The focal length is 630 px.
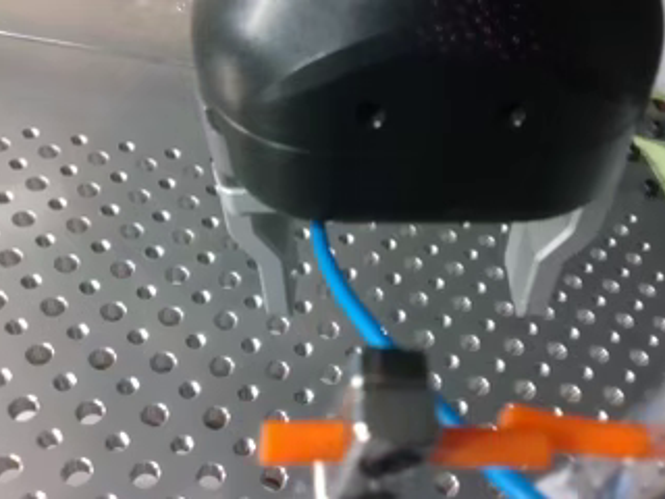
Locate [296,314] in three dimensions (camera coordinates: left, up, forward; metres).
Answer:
(0.014, -0.026, 0.249)

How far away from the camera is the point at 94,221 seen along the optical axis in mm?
259

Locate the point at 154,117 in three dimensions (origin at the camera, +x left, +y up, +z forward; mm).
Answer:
(85, 63, 308)

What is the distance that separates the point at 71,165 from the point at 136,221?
42 millimetres

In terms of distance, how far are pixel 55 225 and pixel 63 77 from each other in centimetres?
9.6

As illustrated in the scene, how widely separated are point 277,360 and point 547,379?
111 mm

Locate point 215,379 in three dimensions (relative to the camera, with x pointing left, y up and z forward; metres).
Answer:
(0.041, -0.046, 0.224)

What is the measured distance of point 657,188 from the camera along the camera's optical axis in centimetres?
35.3

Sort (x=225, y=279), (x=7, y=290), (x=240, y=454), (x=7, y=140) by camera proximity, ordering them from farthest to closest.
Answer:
1. (x=7, y=140)
2. (x=225, y=279)
3. (x=7, y=290)
4. (x=240, y=454)

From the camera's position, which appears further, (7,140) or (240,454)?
(7,140)

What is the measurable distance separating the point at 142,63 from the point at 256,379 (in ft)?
0.627

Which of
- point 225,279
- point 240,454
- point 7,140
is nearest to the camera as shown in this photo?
point 240,454

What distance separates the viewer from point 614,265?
0.309m

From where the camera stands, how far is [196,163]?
294 millimetres

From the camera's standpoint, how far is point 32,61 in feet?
1.036

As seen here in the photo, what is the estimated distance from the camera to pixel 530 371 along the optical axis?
0.255 m

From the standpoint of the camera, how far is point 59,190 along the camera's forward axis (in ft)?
0.874

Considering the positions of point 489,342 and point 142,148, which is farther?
point 142,148

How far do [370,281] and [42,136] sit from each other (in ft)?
0.516

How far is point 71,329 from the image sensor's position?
8.92 inches

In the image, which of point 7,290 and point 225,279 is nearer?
point 7,290

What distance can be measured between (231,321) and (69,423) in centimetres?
6.6

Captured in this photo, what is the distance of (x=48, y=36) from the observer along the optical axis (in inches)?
13.05
